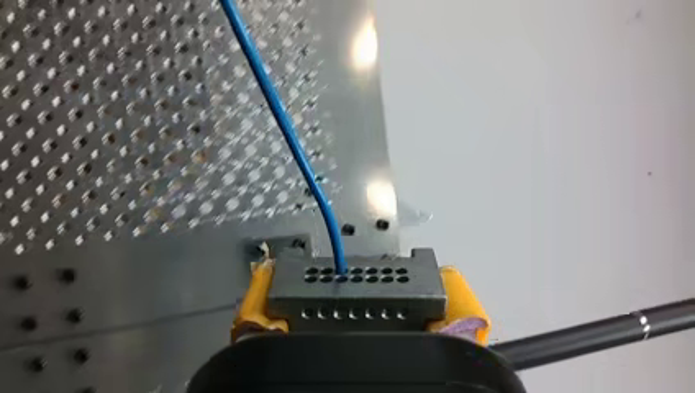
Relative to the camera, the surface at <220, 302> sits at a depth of 38.8 centimetres.
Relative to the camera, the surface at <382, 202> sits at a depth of 41.2 centimetres.
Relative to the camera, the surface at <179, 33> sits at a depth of 37.1 centimetres.
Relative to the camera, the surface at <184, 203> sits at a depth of 37.8 centimetres.
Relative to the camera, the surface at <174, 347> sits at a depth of 38.2 centimetres.
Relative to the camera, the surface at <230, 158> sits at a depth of 38.4 centimetres.
